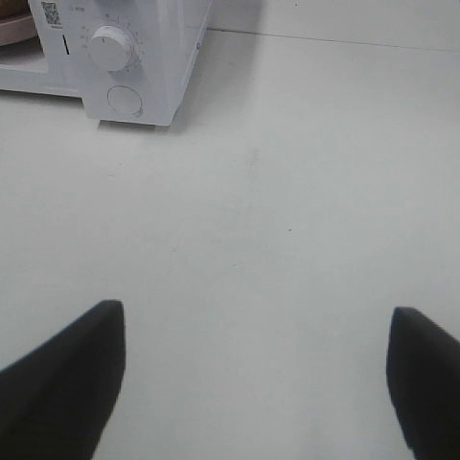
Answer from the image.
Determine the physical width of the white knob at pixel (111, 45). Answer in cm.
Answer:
~4.1 cm
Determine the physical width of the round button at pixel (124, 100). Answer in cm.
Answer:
~3.4 cm
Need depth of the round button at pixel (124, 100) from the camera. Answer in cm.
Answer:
~48.7 cm
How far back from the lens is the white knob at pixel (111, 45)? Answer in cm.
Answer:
~42.7 cm
